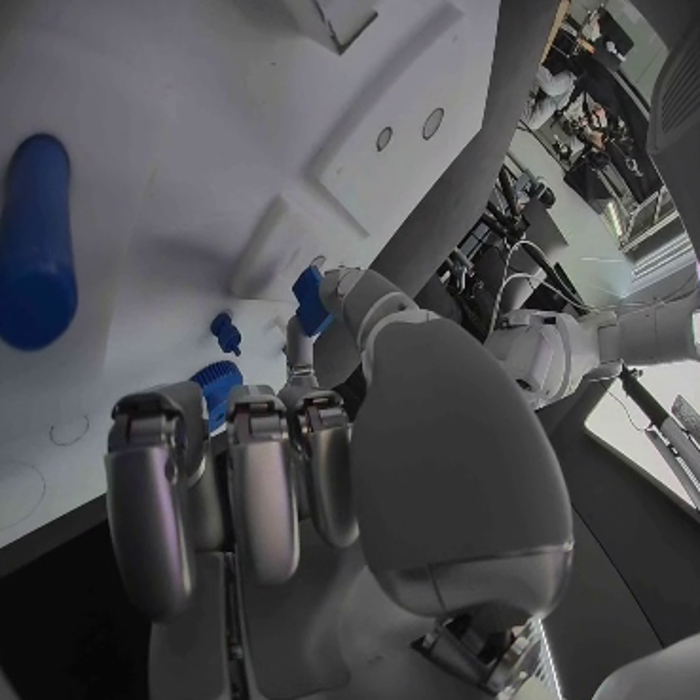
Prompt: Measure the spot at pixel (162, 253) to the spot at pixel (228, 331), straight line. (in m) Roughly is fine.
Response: 0.06

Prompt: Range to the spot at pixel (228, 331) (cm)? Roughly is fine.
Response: 14

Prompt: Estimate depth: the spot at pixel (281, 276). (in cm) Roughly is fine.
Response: 15

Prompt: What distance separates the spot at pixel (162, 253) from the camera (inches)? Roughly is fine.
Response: 3

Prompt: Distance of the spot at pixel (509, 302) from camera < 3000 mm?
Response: Yes.

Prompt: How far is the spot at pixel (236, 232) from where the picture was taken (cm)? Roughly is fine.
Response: 11

